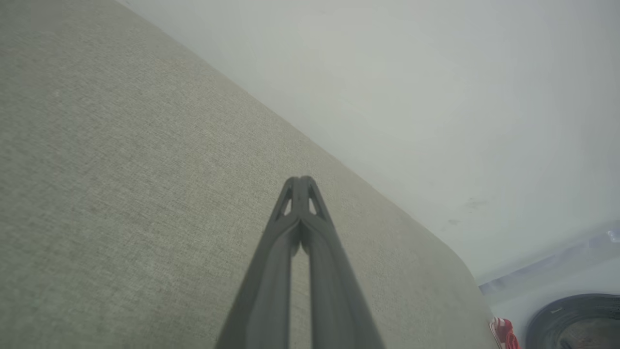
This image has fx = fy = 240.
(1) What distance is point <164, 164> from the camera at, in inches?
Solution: Roughly 8 inches
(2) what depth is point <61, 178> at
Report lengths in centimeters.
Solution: Roughly 15 centimeters
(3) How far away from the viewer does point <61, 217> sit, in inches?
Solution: Roughly 5 inches
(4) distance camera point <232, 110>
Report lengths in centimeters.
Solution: Roughly 33 centimeters
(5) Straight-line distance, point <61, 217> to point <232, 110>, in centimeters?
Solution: Roughly 23 centimeters
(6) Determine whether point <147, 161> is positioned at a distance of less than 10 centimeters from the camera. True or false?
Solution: False
